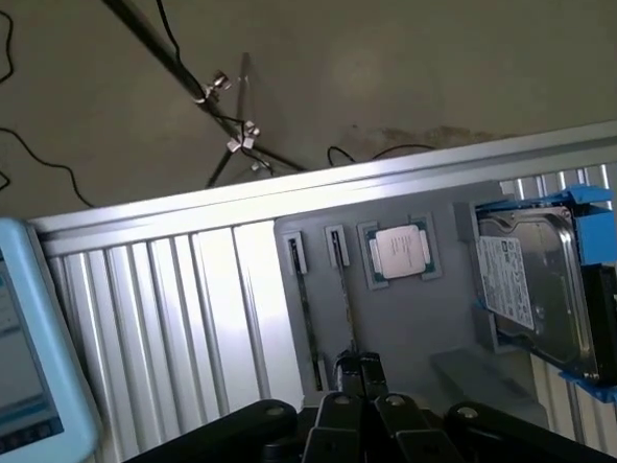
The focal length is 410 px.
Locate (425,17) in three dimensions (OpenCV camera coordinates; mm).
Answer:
(345, -632, 1202)

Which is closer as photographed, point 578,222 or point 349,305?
point 578,222

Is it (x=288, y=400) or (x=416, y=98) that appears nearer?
(x=288, y=400)

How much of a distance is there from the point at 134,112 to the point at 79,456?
42.63 inches

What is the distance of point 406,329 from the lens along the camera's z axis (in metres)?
0.360

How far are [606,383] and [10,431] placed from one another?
16.63 inches

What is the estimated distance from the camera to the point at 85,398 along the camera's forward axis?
0.331 m

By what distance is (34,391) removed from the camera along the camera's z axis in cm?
32.9

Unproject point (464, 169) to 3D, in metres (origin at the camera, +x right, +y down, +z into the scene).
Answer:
(0.139, -0.055, 0.366)

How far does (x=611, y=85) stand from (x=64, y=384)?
59.27 inches

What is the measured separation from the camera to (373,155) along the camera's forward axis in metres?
1.198

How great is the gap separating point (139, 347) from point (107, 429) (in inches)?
3.09

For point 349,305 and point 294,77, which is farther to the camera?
point 294,77

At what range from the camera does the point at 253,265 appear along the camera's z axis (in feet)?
1.206

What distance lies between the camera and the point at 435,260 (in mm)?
351

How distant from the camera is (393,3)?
1.201m

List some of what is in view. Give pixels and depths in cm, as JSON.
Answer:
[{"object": "blue bracket", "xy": [598, 237], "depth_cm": 21.1}, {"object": "silver processor chip", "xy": [401, 253], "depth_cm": 34.7}]

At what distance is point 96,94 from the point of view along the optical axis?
1.213 meters
